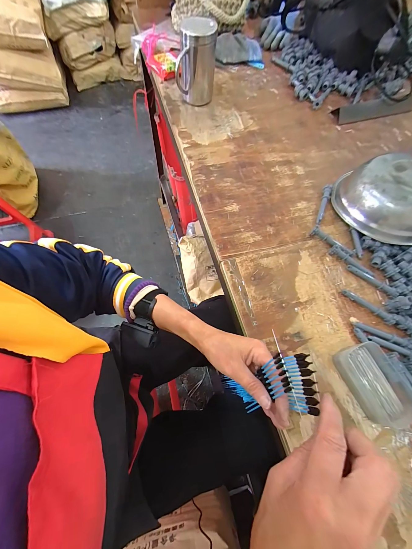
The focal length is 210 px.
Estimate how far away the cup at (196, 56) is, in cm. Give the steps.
Opposite edges: (200, 16), (192, 105)
Real size ~ 20.7 cm
Size in the image = sqrt((200 - 192)**2 + (105 - 16)**2) = 89 px
Distance = focal length * real size / size in the image = 210 * 20.7 / 89 = 48.8 cm
